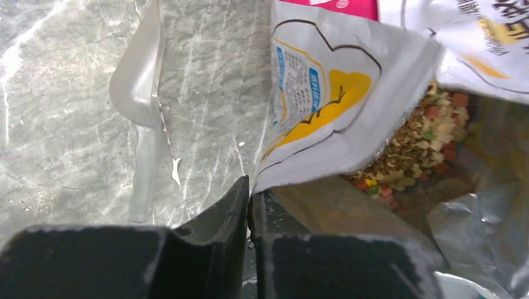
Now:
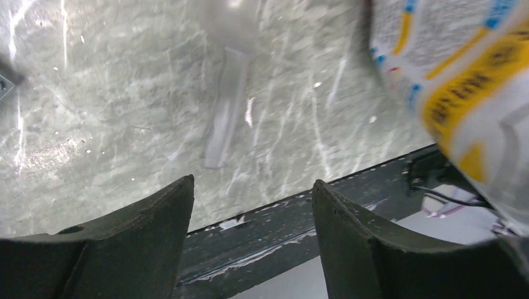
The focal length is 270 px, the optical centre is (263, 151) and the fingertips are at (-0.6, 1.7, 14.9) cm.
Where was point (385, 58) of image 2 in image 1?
[276, 123]
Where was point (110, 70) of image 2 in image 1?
[45, 143]
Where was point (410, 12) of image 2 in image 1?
[282, 90]
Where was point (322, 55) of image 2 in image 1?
[243, 119]
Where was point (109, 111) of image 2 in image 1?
[45, 176]
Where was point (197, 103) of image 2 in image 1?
[125, 166]
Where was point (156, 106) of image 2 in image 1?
[88, 170]
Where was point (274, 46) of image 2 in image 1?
[194, 115]
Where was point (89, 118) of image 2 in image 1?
[27, 182]
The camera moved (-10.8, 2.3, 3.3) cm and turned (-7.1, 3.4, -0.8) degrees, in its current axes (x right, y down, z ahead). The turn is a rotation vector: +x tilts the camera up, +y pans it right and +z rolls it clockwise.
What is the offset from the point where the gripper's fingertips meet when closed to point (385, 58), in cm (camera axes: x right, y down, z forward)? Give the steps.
In image 1: (276, 123)
Lens distortion: small
With the camera's turn undone = (276, 123) rotated by (7.1, -3.4, 0.8) degrees = (261, 89)
Parallax in x = 261 - 385 = -124 px
Pixels from centre = 261 - 263 = -2 px
Depth = (focal length × move right - pixels from centre × move ahead) / parallax = (270 × (-10.8) - (-2) × 3.3) / (-124) = (-2916 - (-6.6)) / (-124) = -2909.4 / (-124) = 23.5 cm
Right of the camera = (x - centre x) × depth / focal length = (385 - 263) × 23.5 / 270 = 10.6 cm
Down from the camera = (y - centre y) × depth / focal length = (58 - 151) × 23.5 / 270 = -8.1 cm
From the fingertips = (right, down, depth) - fingertips = (10.6, -8.1, 23.5) - (-0.6, 1.7, 14.9) = (11.2, -9.8, 8.6) cm
Between the fingers? no
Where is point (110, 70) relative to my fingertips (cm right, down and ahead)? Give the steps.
In image 1: (45, 143)
Lens distortion: small
With the camera's turn undone = (45, 143) rotated by (7.1, -3.4, 0.8) degrees = (15, 105)
Parallax in x = 15 - 110 = -95 px
Pixels from centre = 15 - 263 = -248 px
Depth = (focal length × move right - pixels from centre × move ahead) / parallax = (270 × (-10.8) - (-248) × 3.3) / (-95) = (-2916 - (-818.4)) / (-95) = -2097.6 / (-95) = 22.1 cm
Right of the camera ≈ -12.7 cm
Down from the camera ≈ -6.7 cm
From the fingertips = (right, down, depth) - fingertips = (-12.7, -6.7, 22.1) - (-0.6, 1.7, 14.9) = (-12.1, -8.4, 7.2) cm
Between the fingers? no
